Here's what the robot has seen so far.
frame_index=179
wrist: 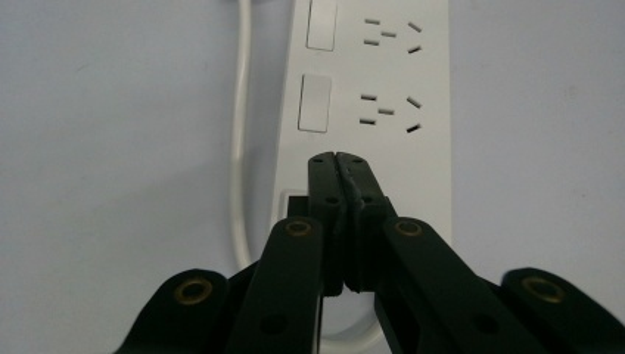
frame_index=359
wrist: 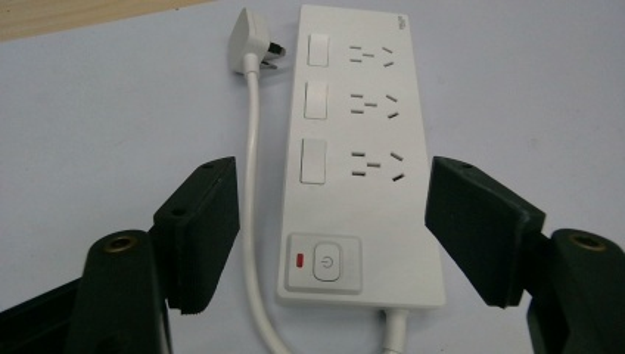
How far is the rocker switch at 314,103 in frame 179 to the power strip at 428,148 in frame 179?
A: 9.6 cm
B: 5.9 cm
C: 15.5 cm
B: 5.9 cm
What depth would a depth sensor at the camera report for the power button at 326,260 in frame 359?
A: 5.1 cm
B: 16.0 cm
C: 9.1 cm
B: 16.0 cm
